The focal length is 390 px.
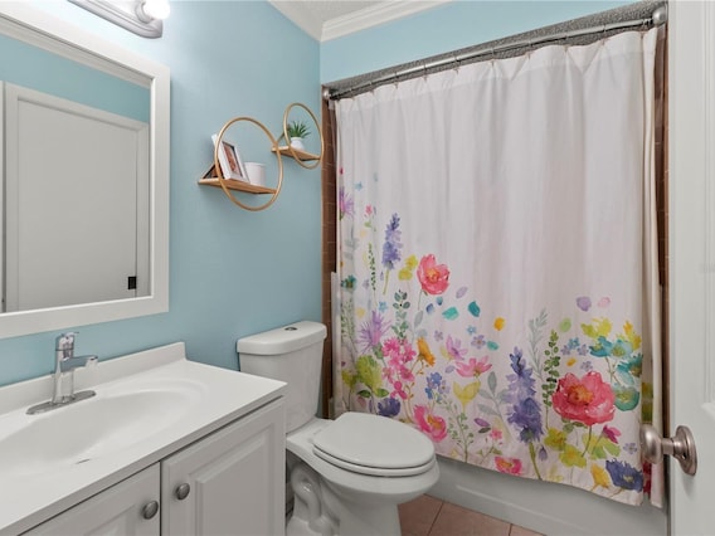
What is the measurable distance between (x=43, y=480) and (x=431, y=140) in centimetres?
176

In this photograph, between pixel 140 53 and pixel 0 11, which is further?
pixel 140 53

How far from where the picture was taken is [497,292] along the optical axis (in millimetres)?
1706

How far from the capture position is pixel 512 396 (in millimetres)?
1668

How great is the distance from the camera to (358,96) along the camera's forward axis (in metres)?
2.02

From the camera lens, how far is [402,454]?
1.35 metres

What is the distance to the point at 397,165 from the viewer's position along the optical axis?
1910 mm

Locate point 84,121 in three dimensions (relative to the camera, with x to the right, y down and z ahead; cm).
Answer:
(-78, -42, 107)

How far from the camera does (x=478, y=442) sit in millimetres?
1738

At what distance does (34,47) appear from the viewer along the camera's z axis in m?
0.97

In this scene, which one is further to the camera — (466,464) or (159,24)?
(466,464)

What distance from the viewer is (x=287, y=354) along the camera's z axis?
154 cm

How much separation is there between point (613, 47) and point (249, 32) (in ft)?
4.67

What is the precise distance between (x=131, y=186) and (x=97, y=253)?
0.23m

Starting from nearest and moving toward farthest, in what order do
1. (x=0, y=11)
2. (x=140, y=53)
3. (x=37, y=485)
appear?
1. (x=37, y=485)
2. (x=0, y=11)
3. (x=140, y=53)

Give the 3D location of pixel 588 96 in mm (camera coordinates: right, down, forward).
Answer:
(899, -671, 1550)

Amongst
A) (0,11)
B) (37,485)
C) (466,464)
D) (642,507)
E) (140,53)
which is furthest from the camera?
(466,464)

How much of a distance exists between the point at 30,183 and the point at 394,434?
55.6 inches

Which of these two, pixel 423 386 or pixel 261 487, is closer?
pixel 261 487

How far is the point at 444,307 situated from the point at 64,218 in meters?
1.47

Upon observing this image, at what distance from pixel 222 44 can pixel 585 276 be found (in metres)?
1.68

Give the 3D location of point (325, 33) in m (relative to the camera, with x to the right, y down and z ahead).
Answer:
(-0.17, -1.22, 2.00)

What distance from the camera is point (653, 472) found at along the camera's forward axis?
1.45 meters
